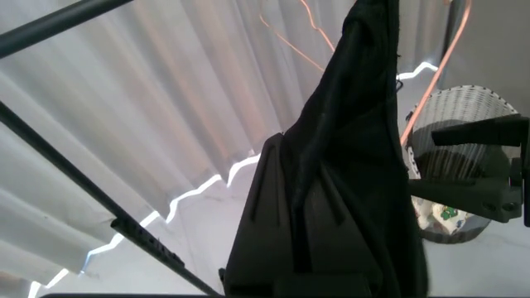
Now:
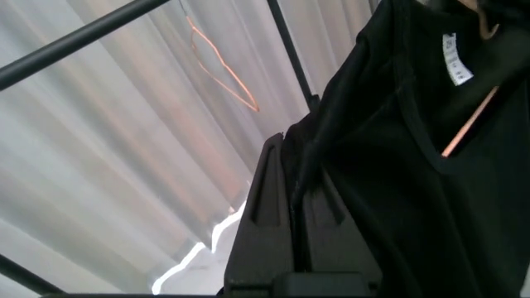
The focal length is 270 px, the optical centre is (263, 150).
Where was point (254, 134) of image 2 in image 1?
[291, 84]
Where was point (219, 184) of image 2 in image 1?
[246, 125]
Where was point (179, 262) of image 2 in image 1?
[196, 188]
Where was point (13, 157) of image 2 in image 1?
[65, 64]
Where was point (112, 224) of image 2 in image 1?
[144, 143]
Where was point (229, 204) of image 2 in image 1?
[251, 146]
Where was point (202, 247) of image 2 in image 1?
[219, 178]
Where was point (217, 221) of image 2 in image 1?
[237, 160]
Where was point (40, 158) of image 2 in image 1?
[89, 70]
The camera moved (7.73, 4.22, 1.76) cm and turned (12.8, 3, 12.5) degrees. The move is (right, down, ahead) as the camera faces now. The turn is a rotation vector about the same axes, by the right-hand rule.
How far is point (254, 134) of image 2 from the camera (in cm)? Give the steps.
Same point in image 1: (291, 84)
Lens distortion: small
Without the rotation = (291, 84) rotated by (-12.8, -3, -12.5) degrees = (268, 142)
Disparity in x = 268 - 254 = 14 px
Pixels from centre = 268 - 263 = 5 px
Depth = (focal length · move right - pixels from centre · move ahead) / disparity = (270 · 7.73 - 5 · 1.76) / 14 = (2087.1 - 8.8) / 14 = 2078.3 / 14 = 148.5 cm
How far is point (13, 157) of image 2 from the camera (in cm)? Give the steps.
Same point in image 1: (65, 64)
Lens distortion: small
Without the rotation = (65, 64) rotated by (-12.8, -3, -12.5) degrees = (41, 171)
Disparity in x = 41 - 13 = 28 px
Pixels from centre = 41 - 263 = -222 px
Depth = (focal length · move right - pixels from centre · move ahead) / disparity = (270 · 7.73 - (-222) · 1.76) / 28 = (2087.1 - (-390.72)) / 28 = 2477.82 / 28 = 88.5 cm
